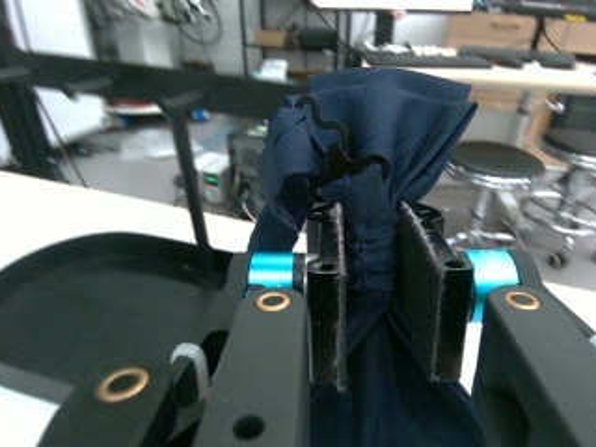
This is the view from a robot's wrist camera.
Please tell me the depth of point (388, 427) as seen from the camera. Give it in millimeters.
104 mm
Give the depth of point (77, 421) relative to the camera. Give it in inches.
2.0 in
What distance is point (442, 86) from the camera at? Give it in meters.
0.122 m
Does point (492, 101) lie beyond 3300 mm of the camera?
nope
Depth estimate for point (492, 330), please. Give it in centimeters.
6.7 cm
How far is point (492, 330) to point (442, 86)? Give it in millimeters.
82 mm
